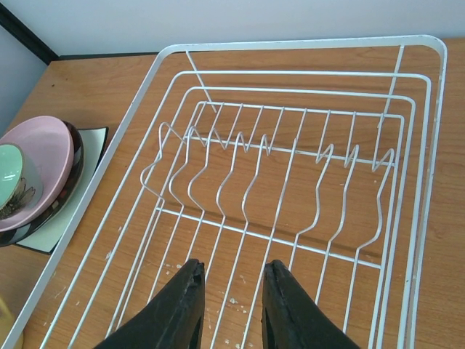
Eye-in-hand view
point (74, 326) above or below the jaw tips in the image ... below
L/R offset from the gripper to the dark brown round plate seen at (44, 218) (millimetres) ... left by 274
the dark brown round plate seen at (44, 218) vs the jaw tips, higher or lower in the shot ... higher
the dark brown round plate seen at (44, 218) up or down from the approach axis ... down
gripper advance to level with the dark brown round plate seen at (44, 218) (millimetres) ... 254
